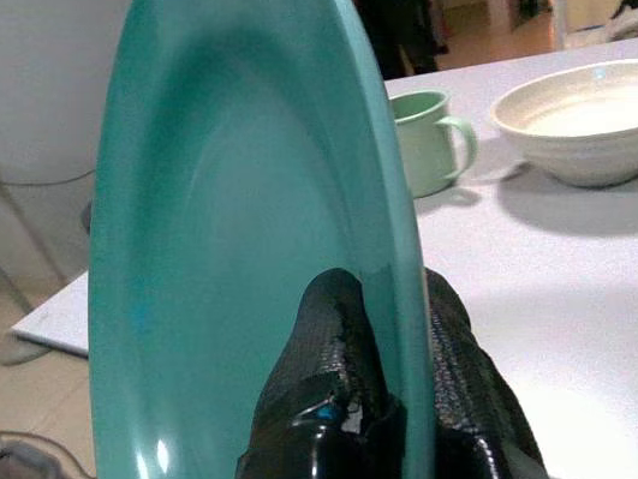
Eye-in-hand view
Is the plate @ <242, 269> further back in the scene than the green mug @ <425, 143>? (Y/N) N
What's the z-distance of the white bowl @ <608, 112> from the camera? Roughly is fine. 0.42 m from the camera.
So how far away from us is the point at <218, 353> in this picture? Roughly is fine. 0.16 m, roughly.
